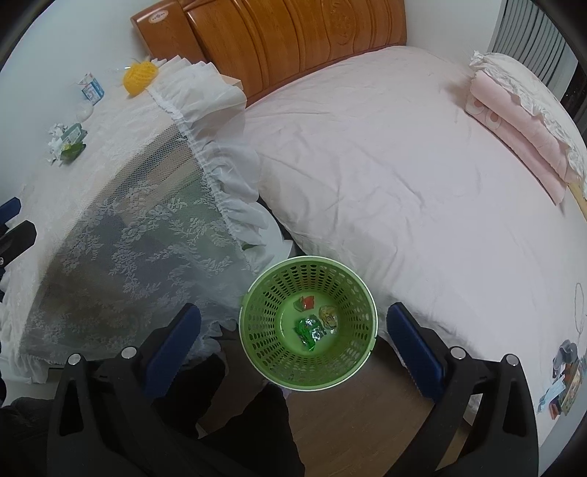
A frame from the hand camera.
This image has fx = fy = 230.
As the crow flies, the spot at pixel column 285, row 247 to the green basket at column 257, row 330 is 0.222 m.
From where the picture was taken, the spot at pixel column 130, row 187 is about 0.230 m away.
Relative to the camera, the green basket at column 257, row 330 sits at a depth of 0.475 m.
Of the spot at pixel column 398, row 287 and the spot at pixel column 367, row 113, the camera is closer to the spot at pixel column 398, row 287.
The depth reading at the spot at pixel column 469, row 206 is 0.482 m.
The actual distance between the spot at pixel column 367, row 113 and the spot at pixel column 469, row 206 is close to 0.432 m.
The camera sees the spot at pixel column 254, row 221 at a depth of 0.385 m.
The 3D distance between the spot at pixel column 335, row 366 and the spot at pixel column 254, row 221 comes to 0.349 m.
